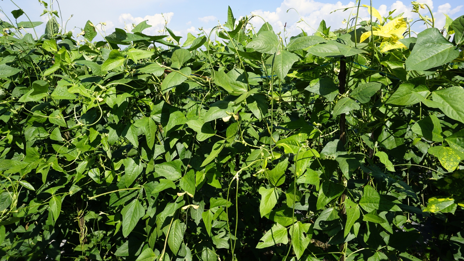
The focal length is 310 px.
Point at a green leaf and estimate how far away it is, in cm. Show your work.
Pixel: (430, 51)
Edge pixels: (406, 63), (450, 42)
Size in pixels = sqrt((450 - 406)^2 + (63 - 42)^2) = 49 px
Real size ≈ 10.9 cm
Distance = focal length * real size / size in pixels = 310 * 10.9 / 49 = 69.0 cm
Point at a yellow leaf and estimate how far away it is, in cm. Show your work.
Pixel: (395, 27)
Edge pixels: (380, 30), (406, 25)
Size in pixels = sqrt((406 - 380)^2 + (30 - 25)^2) = 26 px
Real size ≈ 6.8 cm
Distance = focal length * real size / size in pixels = 310 * 6.8 / 26 = 81.1 cm
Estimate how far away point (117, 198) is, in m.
1.109
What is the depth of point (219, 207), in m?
1.051
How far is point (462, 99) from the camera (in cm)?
68.3
